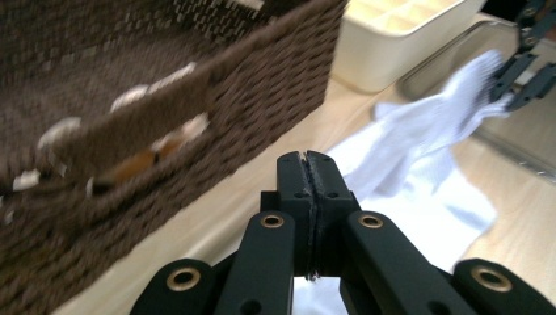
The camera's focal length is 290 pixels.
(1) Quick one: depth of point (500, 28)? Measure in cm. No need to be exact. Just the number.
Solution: 45
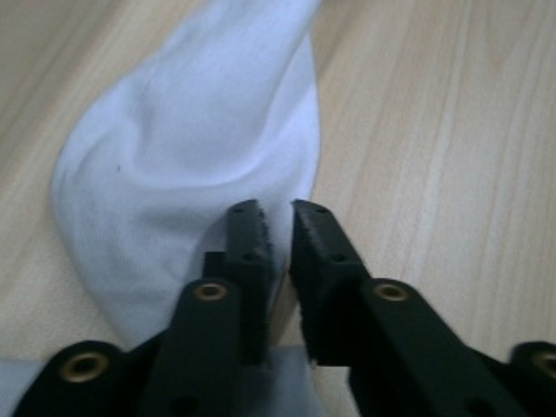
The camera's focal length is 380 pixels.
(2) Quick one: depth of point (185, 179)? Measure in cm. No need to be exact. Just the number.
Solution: 9
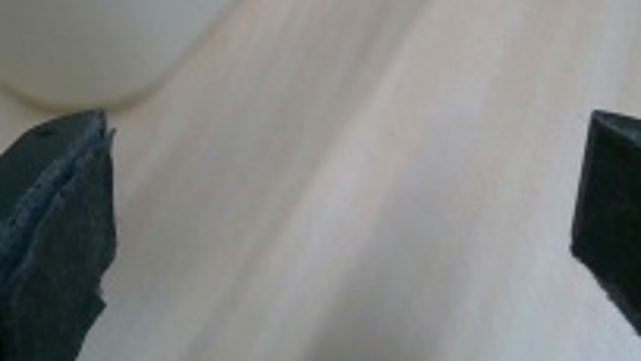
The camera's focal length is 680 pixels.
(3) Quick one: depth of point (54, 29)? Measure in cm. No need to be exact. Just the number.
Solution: 11
